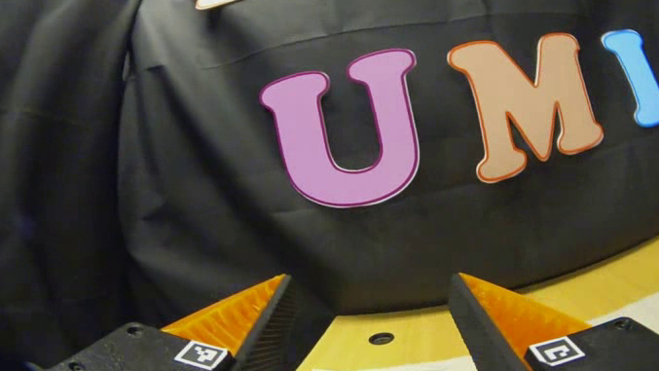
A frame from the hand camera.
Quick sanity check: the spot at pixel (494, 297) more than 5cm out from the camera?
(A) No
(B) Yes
B
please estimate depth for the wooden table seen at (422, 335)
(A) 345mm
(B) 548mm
B
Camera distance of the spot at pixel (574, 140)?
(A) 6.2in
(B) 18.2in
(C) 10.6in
B
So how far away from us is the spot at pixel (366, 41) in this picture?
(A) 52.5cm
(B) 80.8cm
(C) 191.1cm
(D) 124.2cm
A
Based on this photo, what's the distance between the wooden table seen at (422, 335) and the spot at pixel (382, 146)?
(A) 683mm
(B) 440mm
B
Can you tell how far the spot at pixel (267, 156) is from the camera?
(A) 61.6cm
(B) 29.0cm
A
